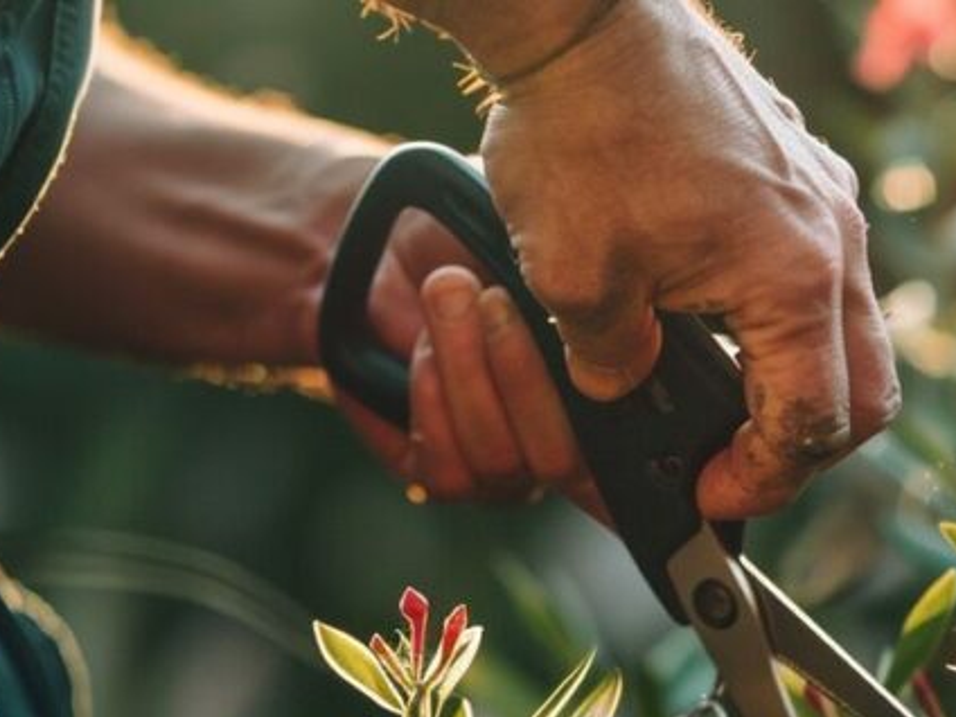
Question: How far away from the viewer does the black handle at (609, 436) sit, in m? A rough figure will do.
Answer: 1.08 m

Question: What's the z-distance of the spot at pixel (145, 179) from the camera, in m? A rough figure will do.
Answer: 1.31 m

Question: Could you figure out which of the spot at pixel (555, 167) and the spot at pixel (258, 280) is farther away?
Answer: the spot at pixel (258, 280)

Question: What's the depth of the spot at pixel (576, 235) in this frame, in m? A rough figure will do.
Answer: 1.01 m

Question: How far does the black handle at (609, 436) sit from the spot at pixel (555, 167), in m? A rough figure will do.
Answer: 0.10 m

